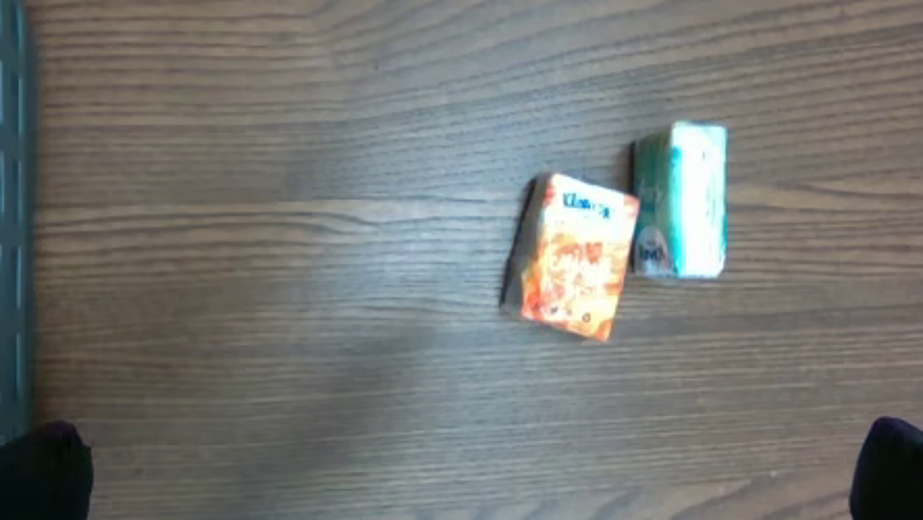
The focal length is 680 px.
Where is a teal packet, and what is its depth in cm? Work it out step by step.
Pixel: (682, 154)
Edges: (679, 276), (682, 122)
Apparent size = sqrt((682 - 679)**2 + (276 - 122)**2) = 154 px
True size ~ 7.4 cm
Depth = focal length * true size / apparent size = 680 * 7.4 / 154 = 32.7 cm
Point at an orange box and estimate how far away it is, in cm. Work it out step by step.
Pixel: (576, 231)
Edges: (551, 326), (593, 187)
Apparent size = sqrt((593 - 551)**2 + (326 - 187)**2) = 145 px
True size ~ 7.3 cm
Depth = focal length * true size / apparent size = 680 * 7.3 / 145 = 34.2 cm
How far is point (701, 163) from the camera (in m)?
0.325
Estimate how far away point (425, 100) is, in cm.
35.8
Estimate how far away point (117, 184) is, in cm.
33.2
